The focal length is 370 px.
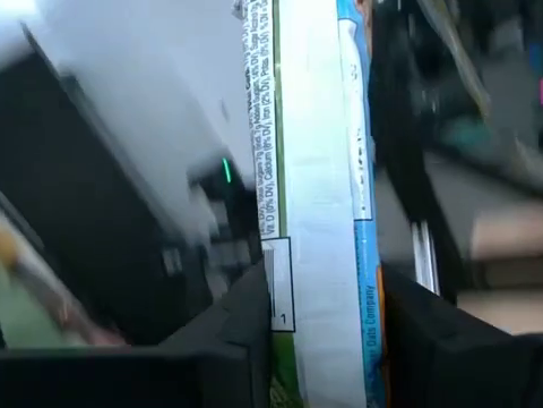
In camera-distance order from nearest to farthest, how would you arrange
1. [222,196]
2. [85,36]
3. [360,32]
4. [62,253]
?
[360,32] → [222,196] → [62,253] → [85,36]

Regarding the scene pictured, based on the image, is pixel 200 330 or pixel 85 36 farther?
pixel 85 36

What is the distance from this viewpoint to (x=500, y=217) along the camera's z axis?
0.559 metres

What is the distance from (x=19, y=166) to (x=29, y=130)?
153 millimetres

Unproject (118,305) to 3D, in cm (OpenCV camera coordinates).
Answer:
(-74.7, 49.4, 178.7)

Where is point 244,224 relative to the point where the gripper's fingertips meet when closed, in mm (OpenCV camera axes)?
(-48, 9, 382)

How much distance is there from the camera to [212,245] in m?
0.480

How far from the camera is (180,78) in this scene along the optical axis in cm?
303.9

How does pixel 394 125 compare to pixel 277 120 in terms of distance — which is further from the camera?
pixel 394 125

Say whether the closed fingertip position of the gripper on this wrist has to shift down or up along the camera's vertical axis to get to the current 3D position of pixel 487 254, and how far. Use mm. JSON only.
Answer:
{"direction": "down", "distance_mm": 51}

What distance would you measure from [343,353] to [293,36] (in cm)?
7.1

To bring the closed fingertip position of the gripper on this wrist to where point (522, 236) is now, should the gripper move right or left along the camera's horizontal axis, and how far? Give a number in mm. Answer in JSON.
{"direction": "right", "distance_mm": 333}

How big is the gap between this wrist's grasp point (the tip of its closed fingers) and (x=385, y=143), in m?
0.333

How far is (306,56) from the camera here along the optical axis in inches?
3.27

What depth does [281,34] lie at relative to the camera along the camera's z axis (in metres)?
0.085

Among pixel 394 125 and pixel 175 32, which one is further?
pixel 175 32

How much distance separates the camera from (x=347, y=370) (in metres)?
0.075

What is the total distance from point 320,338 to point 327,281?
12 mm

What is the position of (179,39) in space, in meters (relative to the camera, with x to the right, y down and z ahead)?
(-0.743, -1.331, 2.957)

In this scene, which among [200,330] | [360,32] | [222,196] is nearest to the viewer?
[200,330]

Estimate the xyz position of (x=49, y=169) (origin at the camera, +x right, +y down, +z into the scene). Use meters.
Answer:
(-0.927, -0.144, 1.533)

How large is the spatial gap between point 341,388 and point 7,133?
5.850ft

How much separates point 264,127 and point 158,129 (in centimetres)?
326.2

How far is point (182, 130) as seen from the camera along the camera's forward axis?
3159mm

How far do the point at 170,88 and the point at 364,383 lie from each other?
128.16 inches

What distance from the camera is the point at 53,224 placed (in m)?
1.613

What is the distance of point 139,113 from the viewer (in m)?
3.090
